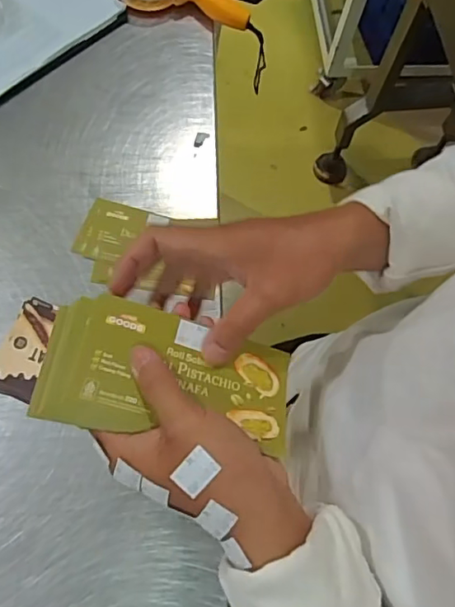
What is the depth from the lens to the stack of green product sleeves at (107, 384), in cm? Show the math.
Edges: (45, 354), (287, 411)
True span across the line of sight ≈ 15.3 cm
Span in pixels = √((287 - 45)² + (411 - 354)²) = 249 px
Focal length ≈ 530 px
Distance = focal length · true span / span in pixels = 530 · 15.3 / 249 = 32.6 cm
